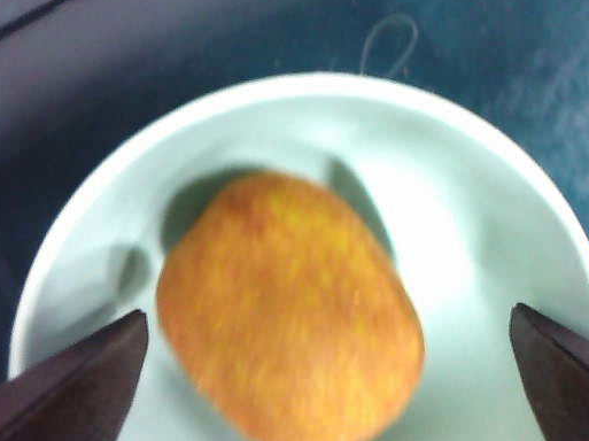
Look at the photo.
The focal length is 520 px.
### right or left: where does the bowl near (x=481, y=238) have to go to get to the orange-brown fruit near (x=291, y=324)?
left

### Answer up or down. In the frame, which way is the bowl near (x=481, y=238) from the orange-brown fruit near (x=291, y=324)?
up

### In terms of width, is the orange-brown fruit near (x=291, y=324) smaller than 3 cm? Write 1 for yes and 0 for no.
0

